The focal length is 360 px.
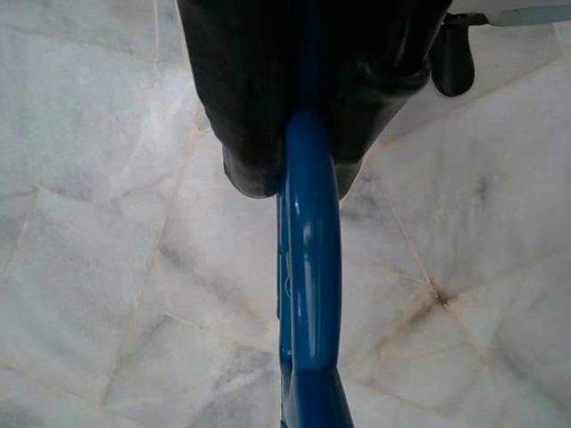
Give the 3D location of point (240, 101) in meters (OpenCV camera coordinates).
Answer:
(-0.007, -0.018, 0.059)

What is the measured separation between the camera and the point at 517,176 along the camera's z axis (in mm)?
647

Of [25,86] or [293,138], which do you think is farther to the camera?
[25,86]

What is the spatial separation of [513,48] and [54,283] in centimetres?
93.0

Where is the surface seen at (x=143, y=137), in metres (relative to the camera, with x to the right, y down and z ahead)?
(-0.258, -0.128, 0.653)

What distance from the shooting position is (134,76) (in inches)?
25.08

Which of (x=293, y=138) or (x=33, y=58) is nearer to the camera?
(x=293, y=138)

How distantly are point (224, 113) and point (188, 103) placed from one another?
2.056 feet

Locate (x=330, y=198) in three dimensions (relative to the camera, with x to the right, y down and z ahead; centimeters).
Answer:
(0.8, -0.2, 6.3)

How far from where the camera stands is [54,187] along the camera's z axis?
0.668 m

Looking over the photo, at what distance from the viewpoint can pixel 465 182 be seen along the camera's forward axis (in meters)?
0.649

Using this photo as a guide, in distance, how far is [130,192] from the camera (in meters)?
0.669

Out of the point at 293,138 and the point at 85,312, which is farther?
the point at 85,312

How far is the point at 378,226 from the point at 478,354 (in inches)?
13.10

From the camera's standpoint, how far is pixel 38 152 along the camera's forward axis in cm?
65.8

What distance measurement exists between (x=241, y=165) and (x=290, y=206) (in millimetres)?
17

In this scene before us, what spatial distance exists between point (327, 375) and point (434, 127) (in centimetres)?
64.7

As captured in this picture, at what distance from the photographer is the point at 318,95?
0.066 meters

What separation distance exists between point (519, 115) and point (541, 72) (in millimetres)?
75

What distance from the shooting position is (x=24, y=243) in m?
0.686

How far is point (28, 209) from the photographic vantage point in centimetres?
67.5
